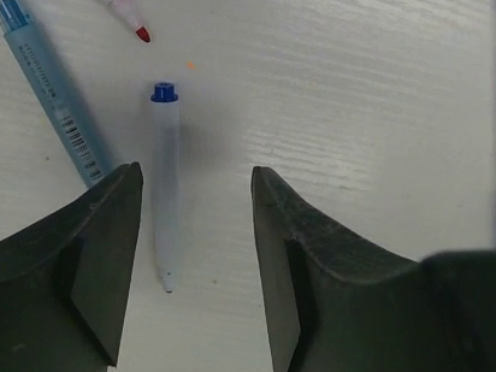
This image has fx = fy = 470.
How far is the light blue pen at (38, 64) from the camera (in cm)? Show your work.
True size ~ 1.1 cm
Edges: (24, 73), (53, 56)
Size in the image = sqrt((53 - 24)**2 + (73 - 56)**2) = 34 px
Depth = focal length * true size / size in the image = 470 * 1.1 / 34 = 15.2 cm
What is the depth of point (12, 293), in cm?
6.9
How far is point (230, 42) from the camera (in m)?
0.16
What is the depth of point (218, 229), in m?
0.19
